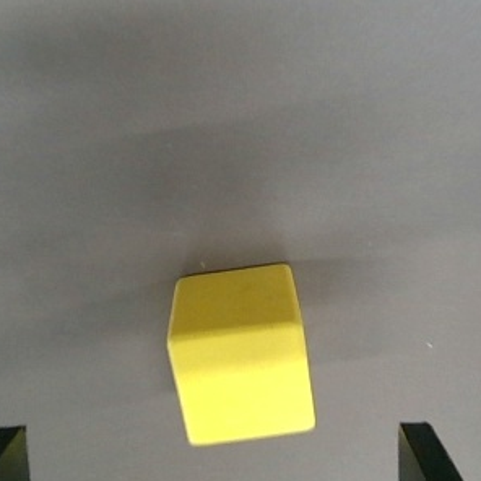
What would you say the width of the block is? (in cm) Digits only.
5.0
